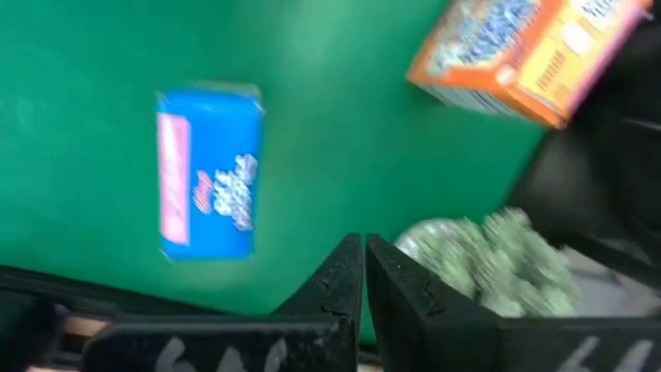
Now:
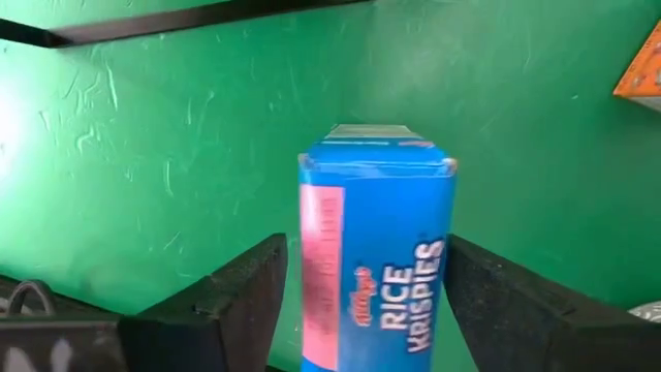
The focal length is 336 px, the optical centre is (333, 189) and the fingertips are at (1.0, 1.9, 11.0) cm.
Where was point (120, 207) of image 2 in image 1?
out of view
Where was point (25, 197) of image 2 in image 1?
out of view
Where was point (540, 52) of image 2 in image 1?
[362, 41]
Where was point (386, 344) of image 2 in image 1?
[221, 224]
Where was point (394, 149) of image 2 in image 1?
[221, 95]
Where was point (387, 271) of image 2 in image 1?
[216, 171]
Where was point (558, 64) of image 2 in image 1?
[373, 52]
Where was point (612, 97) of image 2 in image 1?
[406, 82]
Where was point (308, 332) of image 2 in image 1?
[166, 214]
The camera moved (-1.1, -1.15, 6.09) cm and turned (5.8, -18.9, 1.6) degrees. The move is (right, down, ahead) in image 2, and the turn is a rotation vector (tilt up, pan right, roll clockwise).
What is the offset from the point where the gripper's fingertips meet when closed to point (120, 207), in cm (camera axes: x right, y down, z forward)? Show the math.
Match in image 1: out of view, so can't triangulate
Depth by eye ≈ 23.1 cm
Right of the camera ≈ -14.8 cm
Down from the camera ≈ 1.2 cm
Offset = (right, down, depth) - fingertips = (-14.8, 1.2, 23.1) - (1.0, 1.9, 11.0) = (-15.8, -0.7, 12.1) cm
Would the fingertips close on that exact spot? no
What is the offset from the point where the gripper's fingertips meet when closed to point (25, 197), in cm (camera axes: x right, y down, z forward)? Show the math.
Match in image 1: out of view, so can't triangulate
Depth by eye ≈ 23.3 cm
Right of the camera ≈ -21.7 cm
Down from the camera ≈ 0.6 cm
Offset = (right, down, depth) - fingertips = (-21.7, 0.6, 23.3) - (1.0, 1.9, 11.0) = (-22.7, -1.3, 12.3) cm
Would the fingertips close on that exact spot? no
